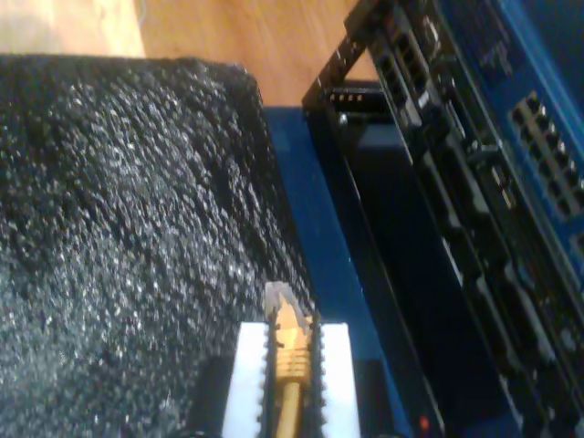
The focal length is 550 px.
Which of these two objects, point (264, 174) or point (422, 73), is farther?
point (264, 174)

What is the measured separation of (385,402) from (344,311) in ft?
1.164

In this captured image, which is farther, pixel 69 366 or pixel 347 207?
pixel 347 207

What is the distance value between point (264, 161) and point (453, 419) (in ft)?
0.971

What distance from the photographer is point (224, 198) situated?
1.612 feet

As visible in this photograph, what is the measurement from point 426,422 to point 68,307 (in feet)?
1.052

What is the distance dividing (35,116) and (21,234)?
0.100m

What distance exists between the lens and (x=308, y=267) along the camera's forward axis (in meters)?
0.503

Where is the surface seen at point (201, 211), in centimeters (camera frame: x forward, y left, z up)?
(47.7, 8.4, 0.5)

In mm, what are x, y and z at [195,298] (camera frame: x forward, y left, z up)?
(447, 83, -66)

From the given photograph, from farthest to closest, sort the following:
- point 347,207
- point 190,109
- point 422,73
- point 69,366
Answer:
point 347,207
point 190,109
point 422,73
point 69,366

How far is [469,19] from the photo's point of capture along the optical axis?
0.421 metres

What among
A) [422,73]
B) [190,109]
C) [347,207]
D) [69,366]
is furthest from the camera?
[347,207]

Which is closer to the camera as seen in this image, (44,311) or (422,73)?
(44,311)

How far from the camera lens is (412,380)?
20.33 inches

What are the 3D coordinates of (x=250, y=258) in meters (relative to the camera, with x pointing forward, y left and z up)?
(0.479, 0.042, -0.036)

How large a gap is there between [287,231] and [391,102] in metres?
0.147

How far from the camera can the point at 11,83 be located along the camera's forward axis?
1.474 feet

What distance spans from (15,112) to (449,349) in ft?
1.437

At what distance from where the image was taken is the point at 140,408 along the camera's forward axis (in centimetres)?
39.9

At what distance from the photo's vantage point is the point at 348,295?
0.561 meters

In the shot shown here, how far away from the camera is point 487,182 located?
0.405m

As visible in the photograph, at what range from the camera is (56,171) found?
1.432 feet
